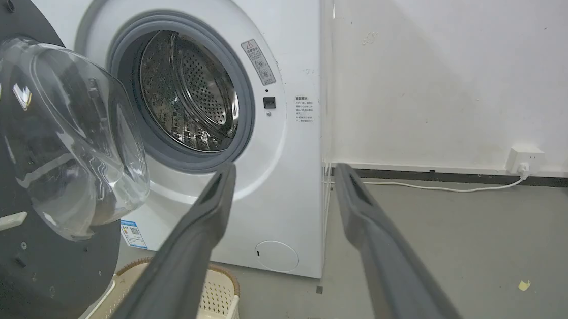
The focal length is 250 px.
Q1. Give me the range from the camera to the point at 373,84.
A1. 0.902 meters.

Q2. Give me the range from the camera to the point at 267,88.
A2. 0.453 meters.

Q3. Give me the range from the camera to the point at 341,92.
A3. 0.942 meters.

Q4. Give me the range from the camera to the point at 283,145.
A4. 0.477 meters.

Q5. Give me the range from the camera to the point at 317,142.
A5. 0.460 meters.

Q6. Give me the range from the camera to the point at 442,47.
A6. 0.800 meters.

